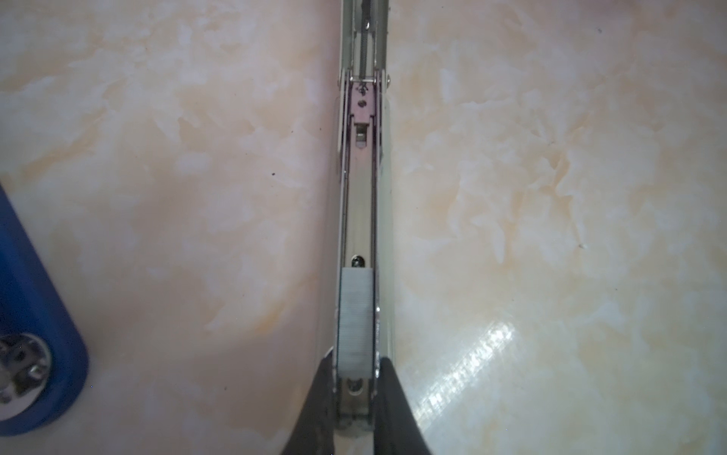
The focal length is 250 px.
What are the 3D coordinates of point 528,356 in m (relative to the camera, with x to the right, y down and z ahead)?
(0.086, 0.059, 0.125)

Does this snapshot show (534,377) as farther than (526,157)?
No

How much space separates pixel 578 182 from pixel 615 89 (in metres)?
0.078

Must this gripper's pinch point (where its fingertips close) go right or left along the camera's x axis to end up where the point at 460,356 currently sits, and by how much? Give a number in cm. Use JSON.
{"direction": "right", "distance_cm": 5.2}

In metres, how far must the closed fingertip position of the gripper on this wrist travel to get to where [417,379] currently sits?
0.041

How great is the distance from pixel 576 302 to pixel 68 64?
301 mm

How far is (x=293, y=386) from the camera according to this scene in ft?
0.370

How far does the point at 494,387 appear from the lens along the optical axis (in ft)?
0.393

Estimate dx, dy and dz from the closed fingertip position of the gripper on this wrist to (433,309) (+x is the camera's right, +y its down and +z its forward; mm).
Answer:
(40, -12, 32)

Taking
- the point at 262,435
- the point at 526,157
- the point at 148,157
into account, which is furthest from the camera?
the point at 526,157

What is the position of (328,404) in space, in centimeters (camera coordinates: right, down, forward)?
(-0.7, 4.4, 6.8)

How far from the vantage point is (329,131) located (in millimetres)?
145

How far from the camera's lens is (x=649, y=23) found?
0.623 feet

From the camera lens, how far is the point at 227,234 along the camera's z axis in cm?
12.6

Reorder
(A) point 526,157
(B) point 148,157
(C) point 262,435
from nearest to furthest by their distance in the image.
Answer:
(C) point 262,435 < (B) point 148,157 < (A) point 526,157

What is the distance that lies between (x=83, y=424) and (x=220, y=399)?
53 mm

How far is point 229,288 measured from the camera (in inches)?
4.73

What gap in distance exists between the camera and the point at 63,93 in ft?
0.447

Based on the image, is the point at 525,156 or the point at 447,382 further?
the point at 525,156

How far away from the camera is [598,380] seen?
0.125m

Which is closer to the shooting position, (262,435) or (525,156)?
(262,435)

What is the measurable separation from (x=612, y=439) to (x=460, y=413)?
0.242ft

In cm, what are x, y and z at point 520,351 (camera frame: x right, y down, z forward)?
(8.2, 5.7, 12.5)

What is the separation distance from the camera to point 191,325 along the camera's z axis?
0.115m

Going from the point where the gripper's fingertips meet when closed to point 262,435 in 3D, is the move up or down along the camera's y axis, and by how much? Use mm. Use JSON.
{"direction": "down", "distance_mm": 32}

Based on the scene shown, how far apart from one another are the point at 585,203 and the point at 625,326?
0.209 feet

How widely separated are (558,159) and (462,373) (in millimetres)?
130
